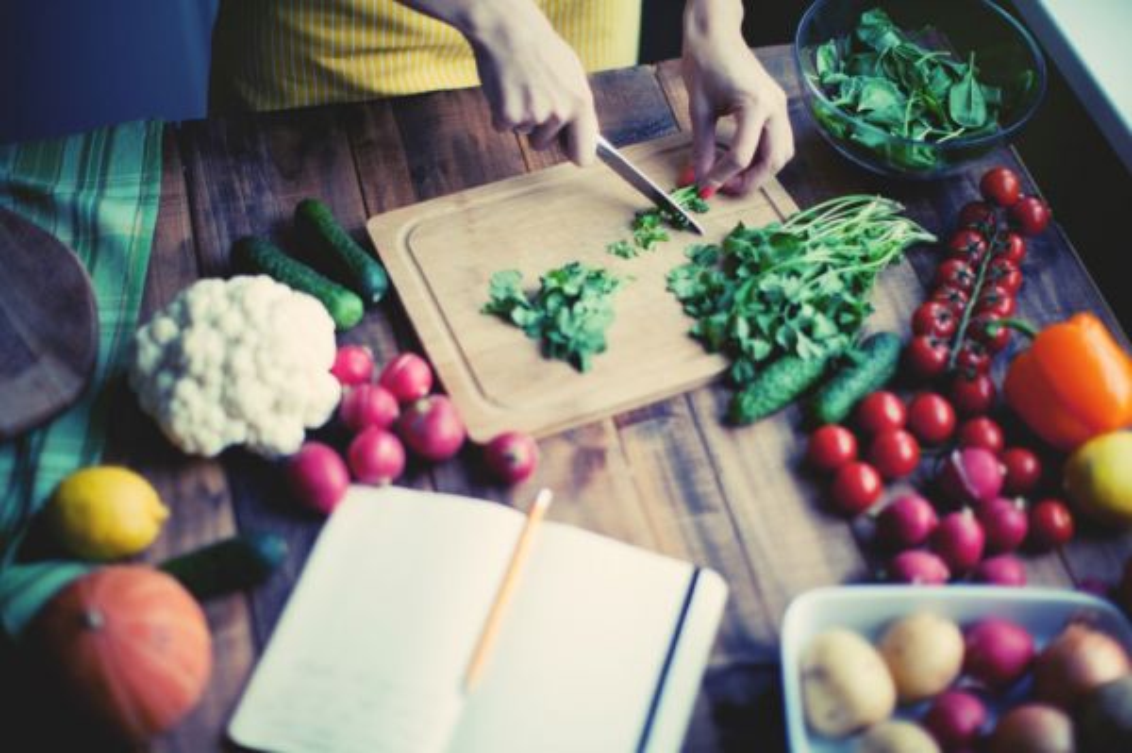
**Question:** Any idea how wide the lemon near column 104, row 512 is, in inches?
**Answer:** 2.5

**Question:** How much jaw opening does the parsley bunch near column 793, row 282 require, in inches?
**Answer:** 4.5

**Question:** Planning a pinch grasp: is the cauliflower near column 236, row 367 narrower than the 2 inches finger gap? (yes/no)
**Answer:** no

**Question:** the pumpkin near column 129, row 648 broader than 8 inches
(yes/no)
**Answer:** no

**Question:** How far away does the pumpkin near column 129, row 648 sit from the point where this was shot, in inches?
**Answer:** 39.9

